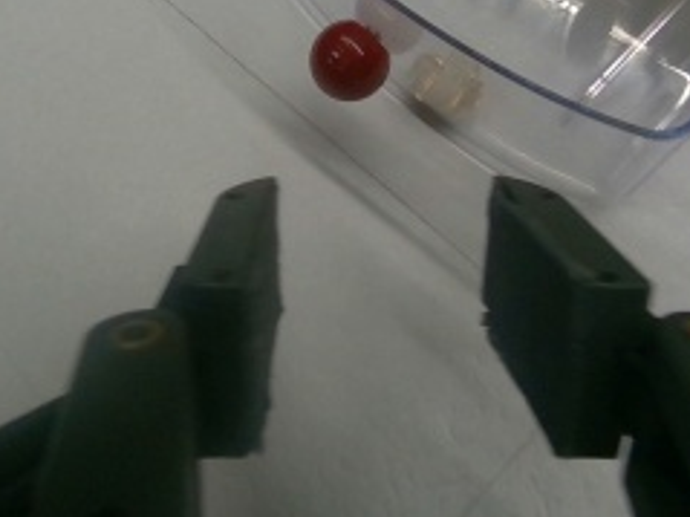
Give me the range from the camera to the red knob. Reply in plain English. Estimated at 13.1 centimeters.
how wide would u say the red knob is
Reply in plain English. Probably around 1.7 centimeters.
